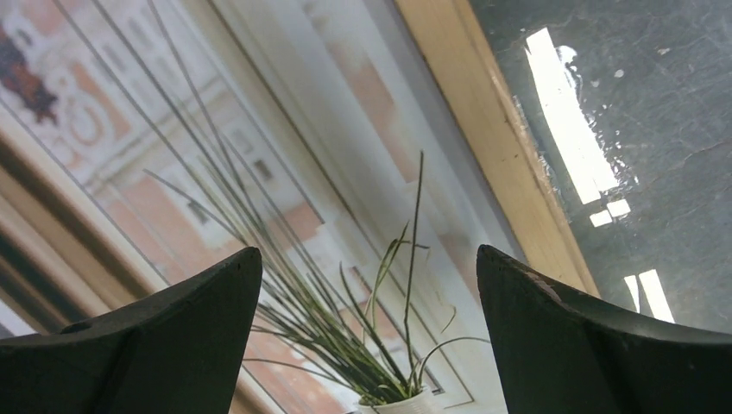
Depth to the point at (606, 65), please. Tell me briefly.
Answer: 0.123m or so.
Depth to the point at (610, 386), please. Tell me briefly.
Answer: 0.066m or so.
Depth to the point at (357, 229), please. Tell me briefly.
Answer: 0.166m or so.
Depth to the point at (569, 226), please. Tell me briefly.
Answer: 0.149m or so.
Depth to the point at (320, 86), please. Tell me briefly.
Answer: 0.141m or so.
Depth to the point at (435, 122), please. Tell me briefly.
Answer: 0.140m or so.
